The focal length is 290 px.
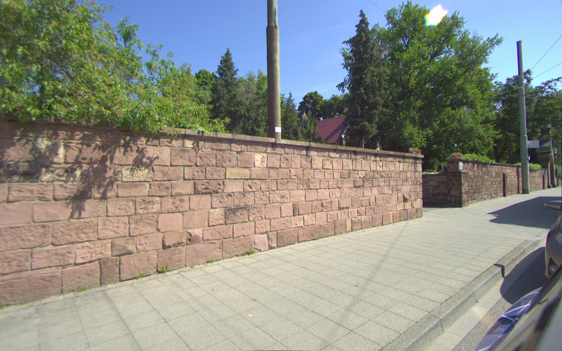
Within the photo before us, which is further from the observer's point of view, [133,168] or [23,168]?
[133,168]

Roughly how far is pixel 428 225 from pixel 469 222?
182cm

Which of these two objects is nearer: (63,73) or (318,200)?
(63,73)

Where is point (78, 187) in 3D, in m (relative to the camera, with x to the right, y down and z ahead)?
(-2.31, 0.17, 3.37)

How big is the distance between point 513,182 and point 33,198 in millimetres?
23812

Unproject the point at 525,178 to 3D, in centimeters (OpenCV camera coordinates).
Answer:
(1734, 42, 2029)

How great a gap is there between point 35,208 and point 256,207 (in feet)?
9.62

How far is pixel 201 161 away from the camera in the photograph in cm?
438

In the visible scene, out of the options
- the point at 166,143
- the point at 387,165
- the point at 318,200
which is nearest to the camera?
the point at 166,143

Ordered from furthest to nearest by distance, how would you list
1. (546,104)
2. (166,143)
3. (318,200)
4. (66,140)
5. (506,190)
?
(546,104) → (506,190) → (318,200) → (166,143) → (66,140)

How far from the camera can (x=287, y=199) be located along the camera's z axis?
551 cm

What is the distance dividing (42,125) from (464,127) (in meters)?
31.0

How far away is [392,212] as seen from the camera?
8.04 metres

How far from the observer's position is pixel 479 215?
9.92 meters

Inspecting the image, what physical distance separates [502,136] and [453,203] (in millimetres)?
22926

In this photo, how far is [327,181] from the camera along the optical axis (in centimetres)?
628

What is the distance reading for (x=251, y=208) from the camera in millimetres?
4949

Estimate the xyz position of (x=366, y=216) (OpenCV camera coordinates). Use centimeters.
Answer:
(221, 105, 721)

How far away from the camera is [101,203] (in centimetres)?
353

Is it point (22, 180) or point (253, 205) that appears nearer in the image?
point (22, 180)

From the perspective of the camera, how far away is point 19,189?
3038mm

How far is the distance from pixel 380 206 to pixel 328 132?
1725 inches

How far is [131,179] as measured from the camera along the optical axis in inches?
148
